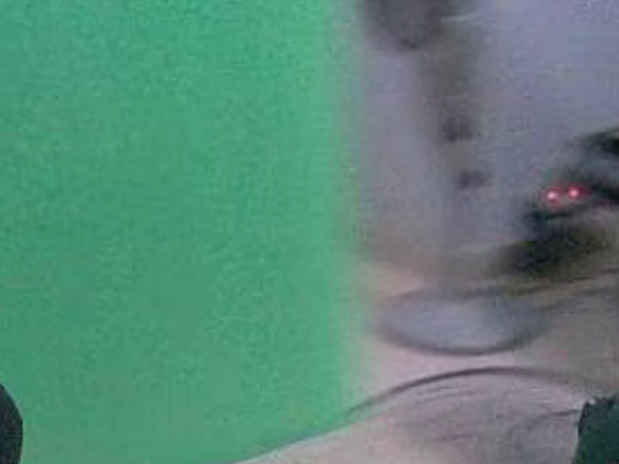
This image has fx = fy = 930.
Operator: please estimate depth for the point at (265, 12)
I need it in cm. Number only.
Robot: 35.9
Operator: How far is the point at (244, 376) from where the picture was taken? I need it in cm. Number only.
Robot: 39.8
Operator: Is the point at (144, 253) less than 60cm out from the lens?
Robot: Yep
